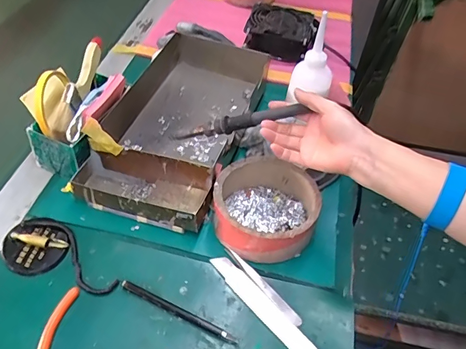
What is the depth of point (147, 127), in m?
0.556
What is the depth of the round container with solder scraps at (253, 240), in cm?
49.4
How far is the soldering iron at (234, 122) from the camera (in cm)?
49.7
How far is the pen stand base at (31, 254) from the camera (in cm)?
46.0
